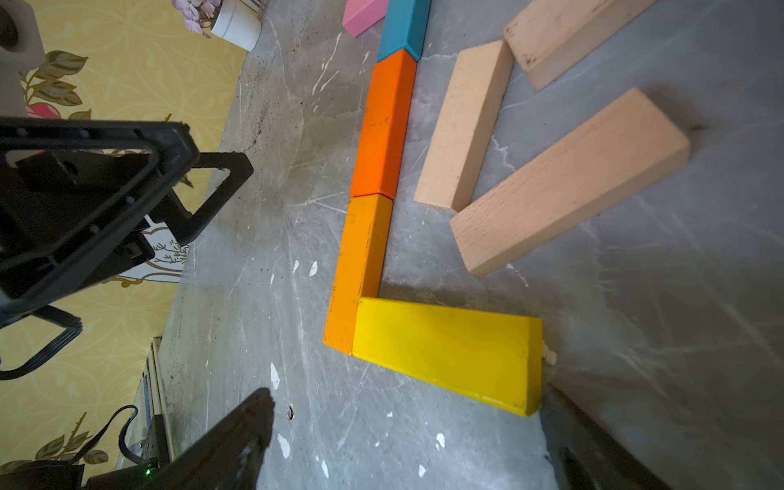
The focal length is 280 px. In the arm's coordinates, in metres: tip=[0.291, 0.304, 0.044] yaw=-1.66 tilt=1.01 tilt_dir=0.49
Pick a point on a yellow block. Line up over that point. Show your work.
Yellow block: pixel (445, 347)
Where the gripper would land: (458, 392)
Offset right in the picture ≈ 0.004 m
Offset up in the picture ≈ 0.017 m
Picture right, in the arm's axes = (cos(yaw), sin(yaw)) = (cos(-1.66), sin(-1.66)) = (-0.089, -0.996)
Picture up, in the arm's axes = (-sin(yaw), cos(yaw)) = (0.996, -0.089)
Move = offset right × picture right + offset up × picture up = 0.004 × (-0.089, -0.996) + 0.017 × (0.996, -0.089) = (0.017, -0.005) m
Goal = tip + move = (0.291, 0.304) + (0.017, -0.005) = (0.308, 0.299) m
Length of the move = √(0.017² + (-0.005)²) = 0.018 m
Lined up before moving (within 0.02 m)? 0.018 < 0.02, so yes
